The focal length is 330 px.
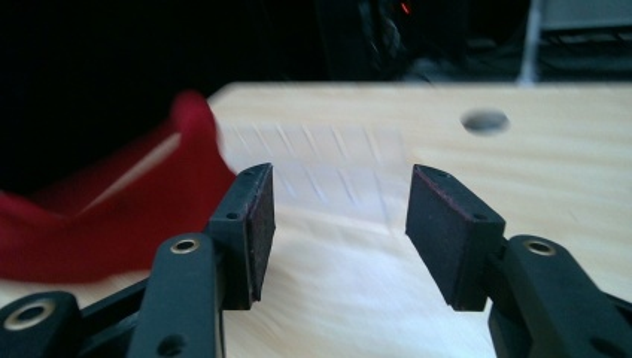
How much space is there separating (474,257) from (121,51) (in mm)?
1075

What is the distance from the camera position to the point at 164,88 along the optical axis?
102.0 centimetres

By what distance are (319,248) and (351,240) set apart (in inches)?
1.21

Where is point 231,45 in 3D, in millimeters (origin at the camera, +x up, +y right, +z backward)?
(497, -312, -1206)

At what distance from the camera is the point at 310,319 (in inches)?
10.28

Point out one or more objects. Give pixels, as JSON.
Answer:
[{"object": "red cloth", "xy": [112, 224]}]

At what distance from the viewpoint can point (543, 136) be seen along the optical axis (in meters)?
0.330

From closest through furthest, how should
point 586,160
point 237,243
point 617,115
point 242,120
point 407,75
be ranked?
point 237,243 < point 586,160 < point 617,115 < point 242,120 < point 407,75

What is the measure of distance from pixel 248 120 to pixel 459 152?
340mm

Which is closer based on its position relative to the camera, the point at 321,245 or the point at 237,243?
the point at 237,243

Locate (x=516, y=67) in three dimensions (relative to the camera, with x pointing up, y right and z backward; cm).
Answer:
(45.9, 83.4, -133.5)

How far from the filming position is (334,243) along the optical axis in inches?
12.14

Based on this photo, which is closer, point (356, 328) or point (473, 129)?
point (356, 328)

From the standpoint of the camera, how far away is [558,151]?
0.311 m

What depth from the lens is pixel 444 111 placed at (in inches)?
16.13

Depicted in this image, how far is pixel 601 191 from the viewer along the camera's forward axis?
0.267 m

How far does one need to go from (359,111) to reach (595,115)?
0.264 metres

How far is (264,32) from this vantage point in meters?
1.298
